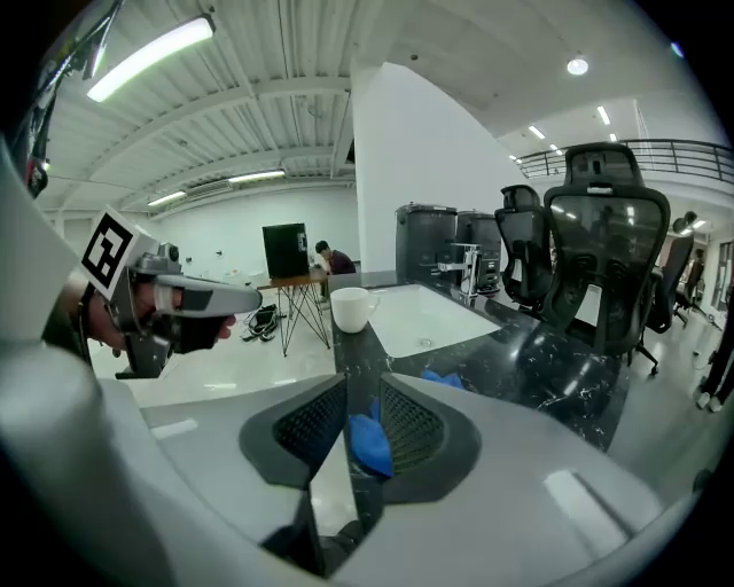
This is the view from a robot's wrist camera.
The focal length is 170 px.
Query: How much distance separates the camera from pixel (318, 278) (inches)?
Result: About 60.9in.
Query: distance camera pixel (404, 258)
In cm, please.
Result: It's roughly 164.2cm from the lens.
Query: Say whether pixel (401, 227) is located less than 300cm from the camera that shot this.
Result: yep
